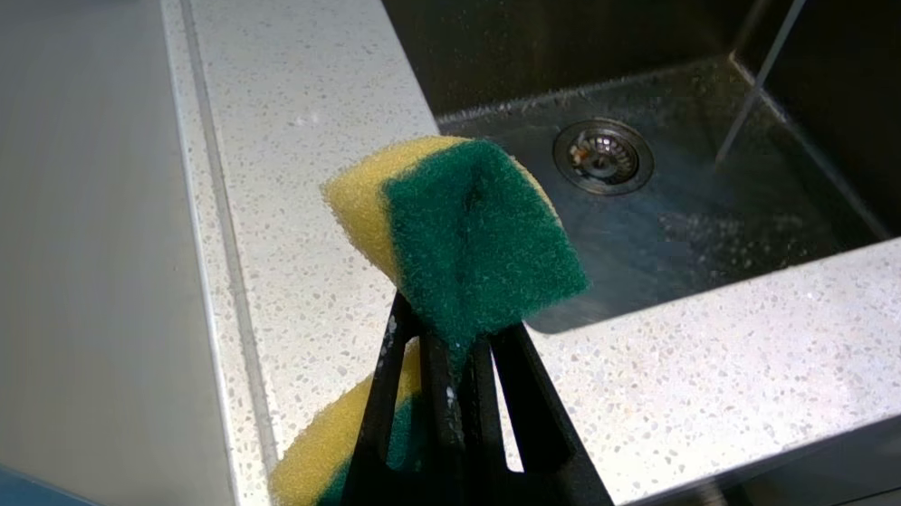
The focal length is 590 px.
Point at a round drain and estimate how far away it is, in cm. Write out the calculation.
Position in the image: (603, 156)
Edge pixels: (554, 156), (652, 156)
Size in the image = 652 - 554 = 98 px
Actual size ≈ 11.4 cm
Depth = focal length * actual size / size in the image = 590 * 11.4 / 98 = 68.6 cm
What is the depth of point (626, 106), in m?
0.718
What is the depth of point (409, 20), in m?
0.596
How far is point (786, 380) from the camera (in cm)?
32.2
